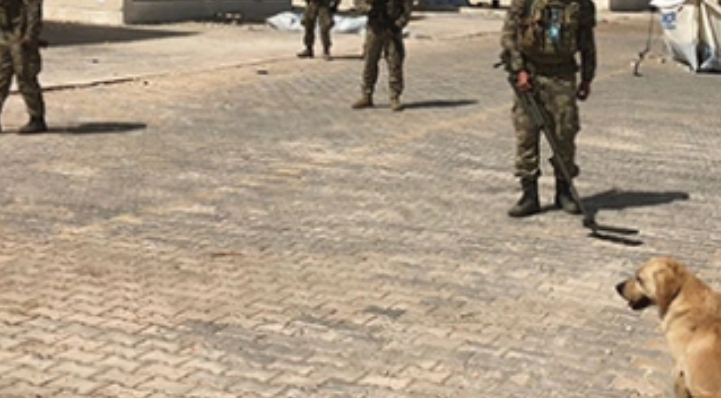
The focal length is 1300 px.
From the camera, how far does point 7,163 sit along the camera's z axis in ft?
31.7

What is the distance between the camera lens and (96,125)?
11.9 meters

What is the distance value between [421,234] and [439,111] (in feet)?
20.8

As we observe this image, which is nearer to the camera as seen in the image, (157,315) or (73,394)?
(73,394)

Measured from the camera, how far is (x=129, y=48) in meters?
20.8

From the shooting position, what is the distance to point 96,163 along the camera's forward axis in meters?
9.81

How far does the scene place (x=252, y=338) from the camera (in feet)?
18.1

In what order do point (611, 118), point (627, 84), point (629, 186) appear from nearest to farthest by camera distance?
point (629, 186) < point (611, 118) < point (627, 84)

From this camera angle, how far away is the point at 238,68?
58.6 feet

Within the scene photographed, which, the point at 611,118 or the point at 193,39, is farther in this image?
the point at 193,39

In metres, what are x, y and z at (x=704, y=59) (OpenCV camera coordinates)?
(5.57, -2.25, 20.71)

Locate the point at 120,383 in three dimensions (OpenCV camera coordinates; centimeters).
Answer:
(-88, 68, 491)

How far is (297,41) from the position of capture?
24075 millimetres

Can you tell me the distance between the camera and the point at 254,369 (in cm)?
510

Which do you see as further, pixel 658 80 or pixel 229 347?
pixel 658 80

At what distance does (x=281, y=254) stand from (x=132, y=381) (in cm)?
224

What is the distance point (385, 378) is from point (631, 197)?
442 cm

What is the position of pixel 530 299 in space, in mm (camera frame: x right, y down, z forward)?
(820, 487, 6265)

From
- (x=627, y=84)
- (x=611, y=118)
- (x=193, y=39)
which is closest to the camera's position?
(x=611, y=118)

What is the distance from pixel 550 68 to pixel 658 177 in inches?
81.4

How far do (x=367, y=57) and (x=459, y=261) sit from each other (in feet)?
22.2

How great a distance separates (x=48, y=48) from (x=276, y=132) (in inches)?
353

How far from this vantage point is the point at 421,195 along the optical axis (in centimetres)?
894
